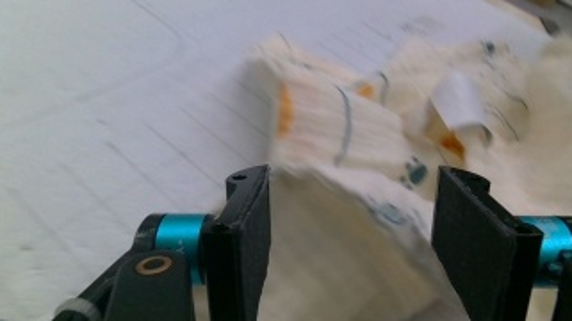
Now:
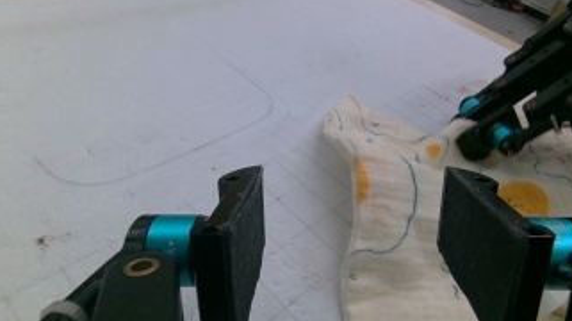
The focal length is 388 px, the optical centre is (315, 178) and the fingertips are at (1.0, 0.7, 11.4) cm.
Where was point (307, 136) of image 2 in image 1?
[223, 80]
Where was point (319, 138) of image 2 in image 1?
[238, 82]
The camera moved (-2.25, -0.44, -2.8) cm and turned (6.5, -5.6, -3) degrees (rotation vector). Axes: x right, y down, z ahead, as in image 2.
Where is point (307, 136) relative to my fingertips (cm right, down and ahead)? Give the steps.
Match in image 1: (223, 80)
Lens distortion: small
Without the rotation = (223, 80) rotated by (-6.5, 5.6, 3) degrees = (268, 124)
Parallax in x = 268 - 307 = -39 px
Pixels from centre = 268 - 315 = -47 px
Depth = (focal length * move right - pixels from centre * move ahead) / parallax = (388 * (-2.25) - (-47) * (-2.8)) / (-39) = (-873 - 131.6) / (-39) = -1004.6 / (-39) = 25.8 cm
Right of the camera = (x - centre x) * depth / focal length = (307 - 315) * 25.8 / 388 = -0.5 cm
Down from the camera = (y - centre y) * depth / focal length = (136 - 178) * 25.8 / 388 = -2.8 cm
From the fingertips = (right, down, depth) - fingertips = (-0.5, -2.8, 25.8) - (1.0, 0.7, 11.4) = (-1.5, -3.5, 14.4) cm
Is that point where the fingertips would close? no
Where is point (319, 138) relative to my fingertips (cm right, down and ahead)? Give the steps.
Match in image 1: (238, 82)
Lens distortion: small
Without the rotation = (238, 82) rotated by (-6.5, 5.6, 3) degrees = (282, 126)
Parallax in x = 282 - 319 = -37 px
Pixels from centre = 282 - 315 = -33 px
Depth = (focal length * move right - pixels from centre * move ahead) / parallax = (388 * (-2.25) - (-33) * (-2.8)) / (-37) = (-873 - 92.4) / (-37) = -965.4 / (-37) = 26.1 cm
Right of the camera = (x - centre x) * depth / focal length = (319 - 315) * 26.1 / 388 = 0.3 cm
Down from the camera = (y - centre y) * depth / focal length = (138 - 178) * 26.1 / 388 = -2.7 cm
From the fingertips = (right, down, depth) - fingertips = (0.3, -2.7, 26.1) - (1.0, 0.7, 11.4) = (-0.7, -3.4, 14.7) cm
Is that point where the fingertips would close? no
